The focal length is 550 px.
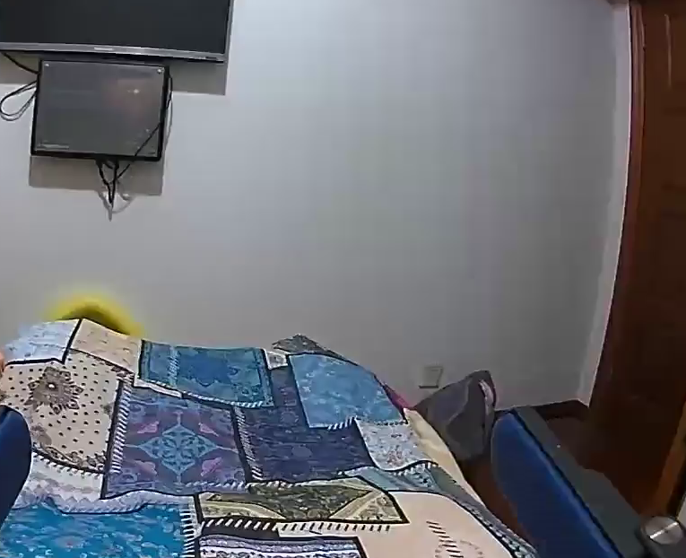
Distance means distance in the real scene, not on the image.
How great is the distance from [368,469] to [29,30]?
1.44m

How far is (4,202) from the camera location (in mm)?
1416

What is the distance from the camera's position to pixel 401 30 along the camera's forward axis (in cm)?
174.5

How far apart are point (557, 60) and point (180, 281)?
5.499 feet

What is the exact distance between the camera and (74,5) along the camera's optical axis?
1.31 m

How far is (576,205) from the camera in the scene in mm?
2146

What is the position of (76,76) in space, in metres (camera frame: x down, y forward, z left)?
(-0.578, 1.360, 0.745)

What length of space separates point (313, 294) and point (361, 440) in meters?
0.95

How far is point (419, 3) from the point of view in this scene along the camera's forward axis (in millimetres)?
1749

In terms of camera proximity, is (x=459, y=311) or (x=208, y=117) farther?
(x=459, y=311)

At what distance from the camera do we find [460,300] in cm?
203.0

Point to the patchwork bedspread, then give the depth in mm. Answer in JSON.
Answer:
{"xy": [99, 556], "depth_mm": 433}

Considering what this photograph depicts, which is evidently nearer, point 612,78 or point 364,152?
point 364,152

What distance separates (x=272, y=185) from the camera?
1698 millimetres

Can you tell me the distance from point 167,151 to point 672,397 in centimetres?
202.5

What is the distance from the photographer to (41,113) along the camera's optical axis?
1.34m

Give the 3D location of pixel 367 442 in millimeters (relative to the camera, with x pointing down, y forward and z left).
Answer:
(275, 905, -46)

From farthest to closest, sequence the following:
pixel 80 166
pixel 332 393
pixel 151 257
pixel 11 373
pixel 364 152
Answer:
pixel 364 152 > pixel 151 257 > pixel 80 166 > pixel 332 393 > pixel 11 373
